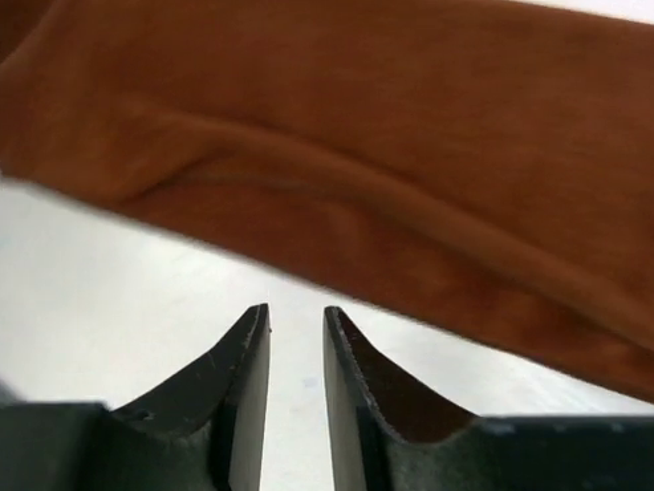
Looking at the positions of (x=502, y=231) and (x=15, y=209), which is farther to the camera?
(x=15, y=209)

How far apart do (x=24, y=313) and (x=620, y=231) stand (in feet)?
1.094

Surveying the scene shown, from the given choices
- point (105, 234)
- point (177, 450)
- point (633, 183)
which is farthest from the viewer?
point (105, 234)

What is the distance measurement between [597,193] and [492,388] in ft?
0.340

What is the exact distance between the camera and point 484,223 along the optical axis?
0.803 feet

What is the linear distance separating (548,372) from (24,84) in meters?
0.309

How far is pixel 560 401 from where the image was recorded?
254 millimetres

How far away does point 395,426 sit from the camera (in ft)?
0.226

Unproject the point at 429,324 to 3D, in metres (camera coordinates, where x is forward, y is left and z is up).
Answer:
(0.262, -0.051, -0.039)

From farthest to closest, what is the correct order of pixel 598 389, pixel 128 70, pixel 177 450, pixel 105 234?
pixel 105 234, pixel 128 70, pixel 598 389, pixel 177 450

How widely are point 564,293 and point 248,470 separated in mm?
187

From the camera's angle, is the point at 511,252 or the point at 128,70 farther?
the point at 128,70

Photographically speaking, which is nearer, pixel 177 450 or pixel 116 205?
pixel 177 450

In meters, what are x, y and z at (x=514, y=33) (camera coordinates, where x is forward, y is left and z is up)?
(0.232, -0.081, 0.092)

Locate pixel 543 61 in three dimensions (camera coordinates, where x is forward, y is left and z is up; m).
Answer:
(0.230, -0.093, 0.079)

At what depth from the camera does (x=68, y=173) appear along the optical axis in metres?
0.279

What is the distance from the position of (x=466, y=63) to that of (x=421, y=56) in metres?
0.020

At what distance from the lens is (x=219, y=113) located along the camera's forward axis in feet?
0.873

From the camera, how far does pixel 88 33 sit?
0.274 meters

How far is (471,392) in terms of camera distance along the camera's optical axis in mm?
263

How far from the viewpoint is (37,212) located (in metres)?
0.305

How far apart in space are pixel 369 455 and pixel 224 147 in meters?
0.224

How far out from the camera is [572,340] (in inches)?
9.68
